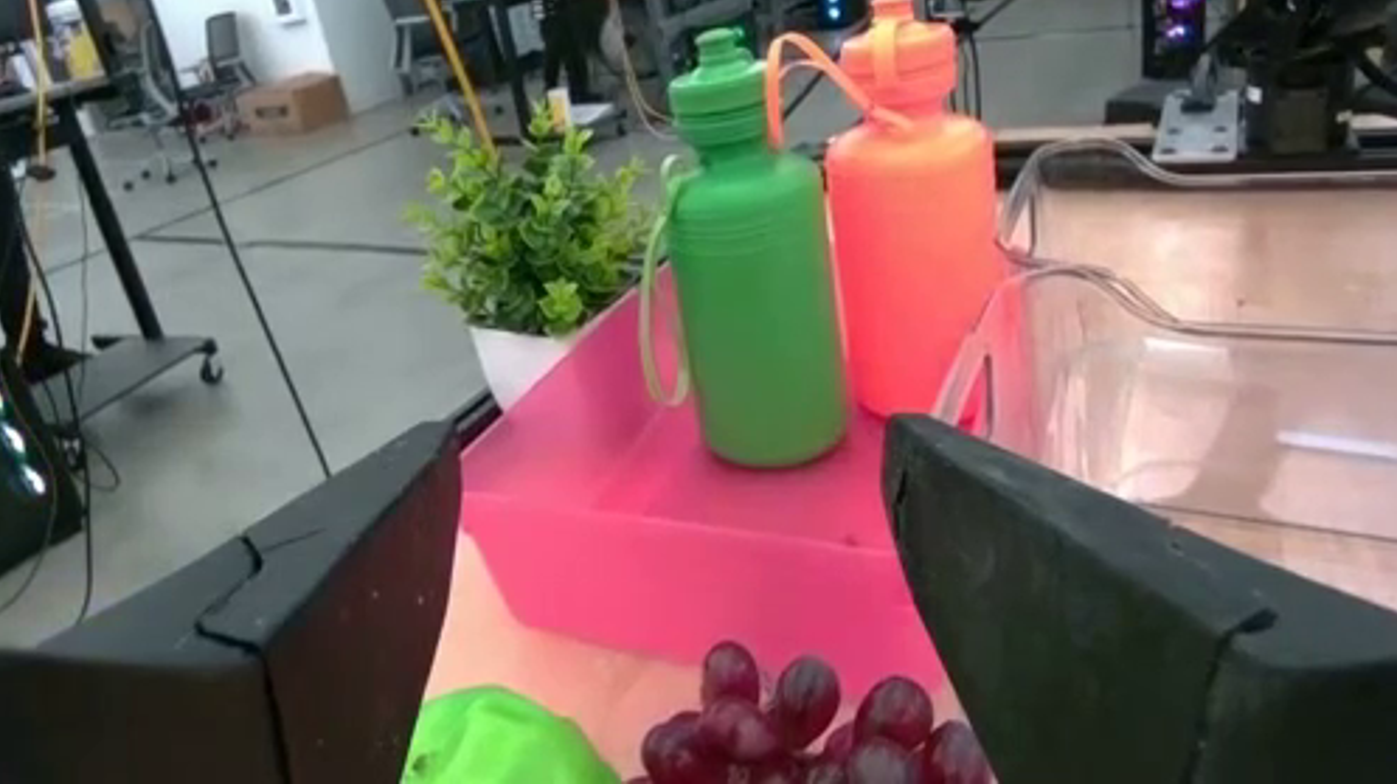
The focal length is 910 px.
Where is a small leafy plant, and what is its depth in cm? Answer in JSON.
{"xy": [535, 226], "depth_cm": 44.6}
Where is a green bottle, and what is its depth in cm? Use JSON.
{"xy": [740, 223], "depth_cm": 37.9}
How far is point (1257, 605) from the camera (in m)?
0.060
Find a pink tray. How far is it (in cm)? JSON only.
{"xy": [667, 554], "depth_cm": 29.6}
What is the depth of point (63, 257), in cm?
368.7
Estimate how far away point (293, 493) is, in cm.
211.8
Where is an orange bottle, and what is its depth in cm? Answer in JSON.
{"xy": [909, 170], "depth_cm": 38.2}
